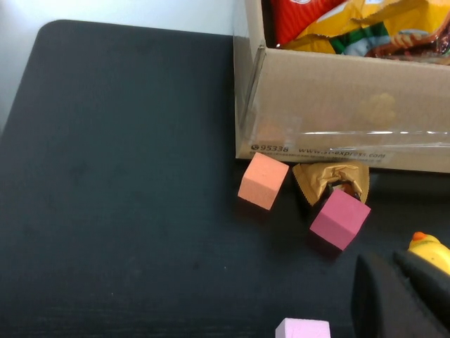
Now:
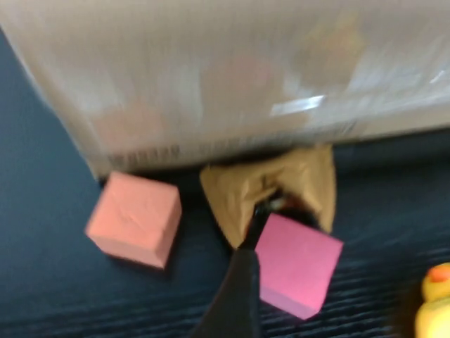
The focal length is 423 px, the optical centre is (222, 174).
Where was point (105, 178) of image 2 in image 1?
[241, 160]
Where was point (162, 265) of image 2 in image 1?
[271, 205]
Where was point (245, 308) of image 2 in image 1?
on the gripper
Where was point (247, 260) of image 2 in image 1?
on the gripper
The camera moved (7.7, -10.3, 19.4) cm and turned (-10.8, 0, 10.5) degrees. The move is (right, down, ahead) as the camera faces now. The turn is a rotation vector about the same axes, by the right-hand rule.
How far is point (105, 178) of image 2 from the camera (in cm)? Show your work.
Same point in image 1: (241, 160)
Lens distortion: small
With the camera's turn undone = (241, 160) rotated by (10.8, 0, -10.5) degrees = (231, 76)
Disparity in x = 231 - 105 = 126 px
Pixels from centre = 231 - 222 = 9 px
Depth = (focal length · move right - pixels from centre · move ahead) / disparity = (423 · 7.7 - 9 · 19.4) / 126 = (3257.1 - 174.6) / 126 = 3082.5 / 126 = 24.5 cm
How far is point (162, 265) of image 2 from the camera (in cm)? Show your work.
Same point in image 1: (271, 205)
Lens distortion: small
With the camera's turn undone = (271, 205) rotated by (10.8, 0, -10.5) degrees = (269, 116)
Disparity in y = 116 - 265 = -149 px
Pixels from centre = 116 - 174 = -58 px
Depth = (focal length · move down - pixels from centre · move ahead) / disparity = (423 · (-10.3) - (-58) · 19.4) / (-149) = (-4356.9 - (-1125.2)) / (-149) = -3231.7 / (-149) = 21.7 cm
